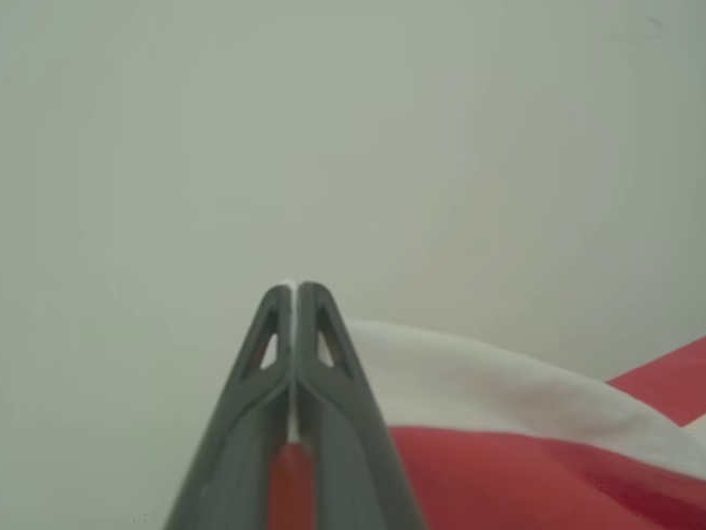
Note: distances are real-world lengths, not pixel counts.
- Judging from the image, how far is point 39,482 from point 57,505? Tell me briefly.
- About 0.025 metres apart.
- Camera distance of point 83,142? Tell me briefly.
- Roughly 0.359 metres from the viewpoint.
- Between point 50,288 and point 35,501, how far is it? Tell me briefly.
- approx 0.158 metres
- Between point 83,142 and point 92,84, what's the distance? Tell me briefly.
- About 0.042 metres apart.
